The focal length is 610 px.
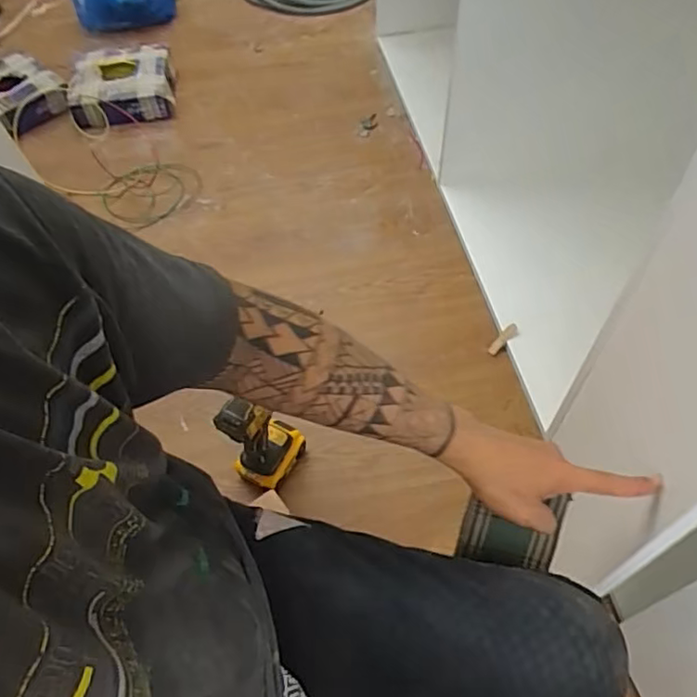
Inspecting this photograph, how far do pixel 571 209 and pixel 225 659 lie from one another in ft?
3.817

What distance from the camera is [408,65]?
1.604 m

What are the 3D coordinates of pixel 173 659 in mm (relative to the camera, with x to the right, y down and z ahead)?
(-104, 184, 359)

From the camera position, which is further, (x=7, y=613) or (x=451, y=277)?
(x=451, y=277)

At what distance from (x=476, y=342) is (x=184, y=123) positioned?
94.4cm

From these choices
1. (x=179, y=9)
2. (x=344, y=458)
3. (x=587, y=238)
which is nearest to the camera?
(x=344, y=458)

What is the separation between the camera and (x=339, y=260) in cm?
132.8

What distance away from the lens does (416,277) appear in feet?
4.245

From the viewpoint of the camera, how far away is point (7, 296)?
254 mm

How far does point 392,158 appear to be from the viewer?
1.486 m

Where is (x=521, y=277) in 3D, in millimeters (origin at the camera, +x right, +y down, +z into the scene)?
(352, -144, 1249)

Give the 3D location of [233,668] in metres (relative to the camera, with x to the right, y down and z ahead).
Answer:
(-0.076, 0.212, 0.402)

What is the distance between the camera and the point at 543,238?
1.270 meters

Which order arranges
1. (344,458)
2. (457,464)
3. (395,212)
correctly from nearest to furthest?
(457,464)
(344,458)
(395,212)

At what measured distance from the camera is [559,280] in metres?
1.206

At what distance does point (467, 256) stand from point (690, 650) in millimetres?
835

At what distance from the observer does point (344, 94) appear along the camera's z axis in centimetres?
160.5

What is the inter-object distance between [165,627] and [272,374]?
0.644 feet

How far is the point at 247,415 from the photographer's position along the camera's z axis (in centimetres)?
83.8

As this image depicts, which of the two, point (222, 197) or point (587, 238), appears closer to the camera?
point (587, 238)

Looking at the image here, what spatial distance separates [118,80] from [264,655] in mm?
1502

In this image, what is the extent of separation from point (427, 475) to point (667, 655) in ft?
1.427

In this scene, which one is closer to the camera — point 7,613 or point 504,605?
point 7,613
